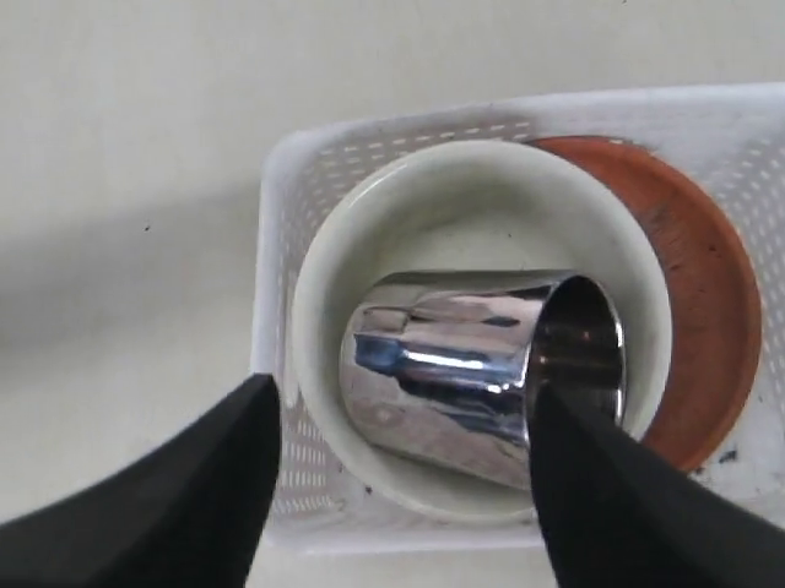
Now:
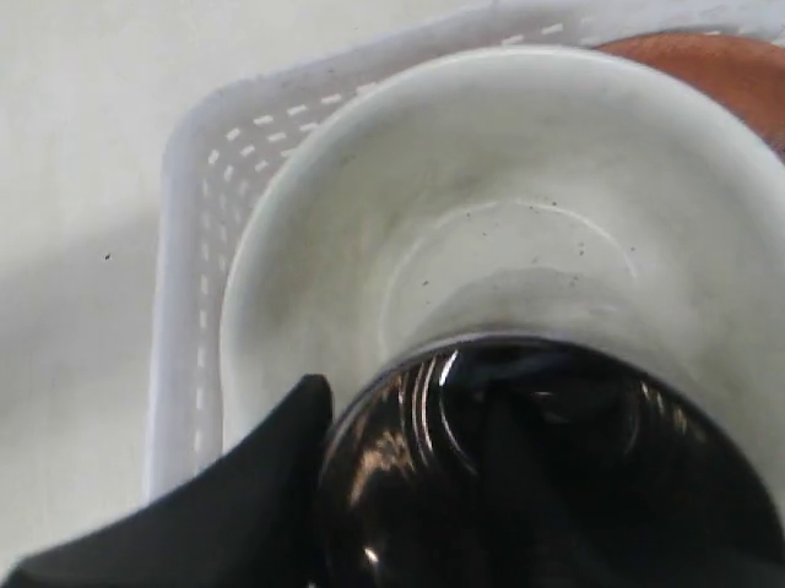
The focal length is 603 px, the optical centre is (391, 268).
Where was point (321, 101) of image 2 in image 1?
[368, 146]
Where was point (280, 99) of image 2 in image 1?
[344, 141]
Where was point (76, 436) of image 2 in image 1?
[114, 367]
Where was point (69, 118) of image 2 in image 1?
[115, 109]
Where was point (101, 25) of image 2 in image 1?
[147, 34]
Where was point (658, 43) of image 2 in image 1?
[585, 144]
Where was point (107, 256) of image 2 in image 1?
[146, 228]
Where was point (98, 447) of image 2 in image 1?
[134, 377]
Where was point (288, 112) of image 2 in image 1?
[345, 149]
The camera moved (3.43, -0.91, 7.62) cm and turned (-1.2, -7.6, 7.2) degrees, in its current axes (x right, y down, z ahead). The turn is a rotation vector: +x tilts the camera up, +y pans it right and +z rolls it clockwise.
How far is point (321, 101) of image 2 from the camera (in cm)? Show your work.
In image 1: (368, 146)
Lens distortion: small
Without the rotation = (368, 146) rotated by (1.2, 7.6, -7.2) degrees = (432, 131)
Shift in x = 432 − 321 = 111 px
Pixels from centre = 432 − 391 = 41 px
Depth = (focal length × move right − pixels from centre × move ahead) / shift = (603 × 3.43 − 41 × 7.62) / 111 = (2068.29 − 312.42) / 111 = 1755.87 / 111 = 15.8 cm
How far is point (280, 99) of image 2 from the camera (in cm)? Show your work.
In image 1: (344, 141)
Lens distortion: small
Without the rotation = (344, 141) rotated by (1.2, 7.6, -7.2) degrees = (408, 130)
Shift in x = 408 − 280 = 128 px
Pixels from centre = 408 − 391 = 17 px
Depth = (focal length × move right − pixels from centre × move ahead) / shift = (603 × 3.43 − 17 × 7.62) / 128 = (2068.29 − 129.54) / 128 = 1938.75 / 128 = 15.1 cm
